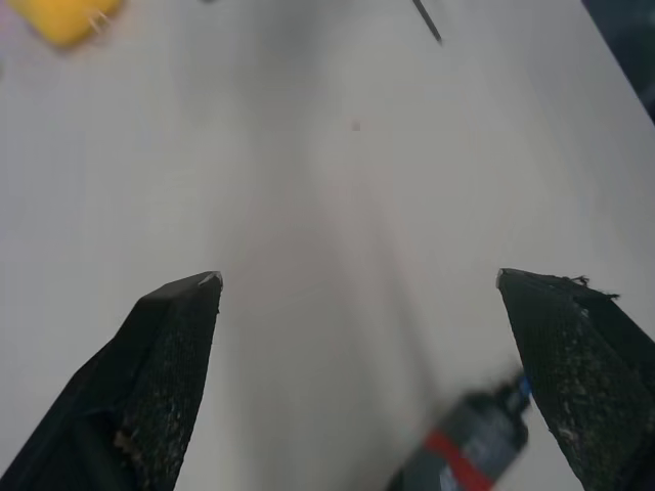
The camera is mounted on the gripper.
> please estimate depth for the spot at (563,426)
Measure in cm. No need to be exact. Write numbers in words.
eight centimetres
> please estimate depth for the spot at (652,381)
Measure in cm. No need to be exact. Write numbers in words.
six centimetres
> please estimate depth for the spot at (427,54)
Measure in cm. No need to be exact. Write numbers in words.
twenty-seven centimetres
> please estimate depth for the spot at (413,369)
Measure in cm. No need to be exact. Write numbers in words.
twenty-two centimetres
